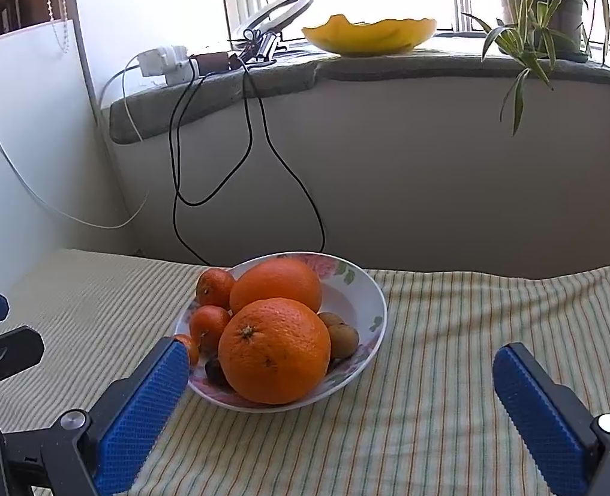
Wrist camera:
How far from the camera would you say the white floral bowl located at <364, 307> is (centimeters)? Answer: 30.0 centimeters.
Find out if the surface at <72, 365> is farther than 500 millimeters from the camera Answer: No.
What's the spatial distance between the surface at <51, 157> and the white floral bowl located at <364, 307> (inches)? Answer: 23.4 inches.
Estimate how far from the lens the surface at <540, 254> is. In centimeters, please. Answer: 49.3 centimeters.
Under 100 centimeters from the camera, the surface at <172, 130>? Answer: Yes.
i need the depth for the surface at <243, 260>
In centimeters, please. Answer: 67.4 centimeters.
